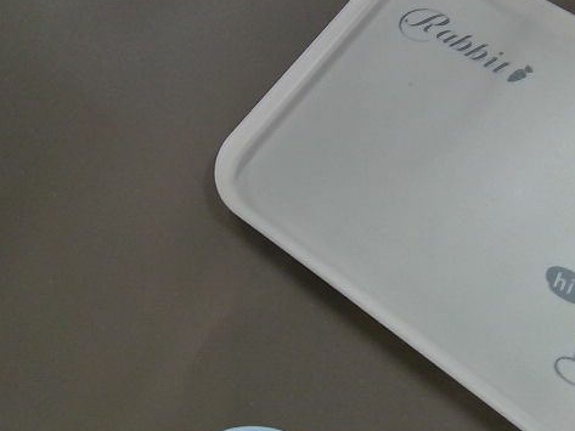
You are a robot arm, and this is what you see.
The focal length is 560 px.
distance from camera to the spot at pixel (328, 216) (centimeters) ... 32.3
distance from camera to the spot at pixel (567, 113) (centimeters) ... 32.9
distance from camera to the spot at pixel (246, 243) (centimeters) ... 32.3
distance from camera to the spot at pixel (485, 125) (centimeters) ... 33.2
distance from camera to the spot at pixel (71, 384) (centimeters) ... 30.7
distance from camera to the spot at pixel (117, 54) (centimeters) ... 37.5
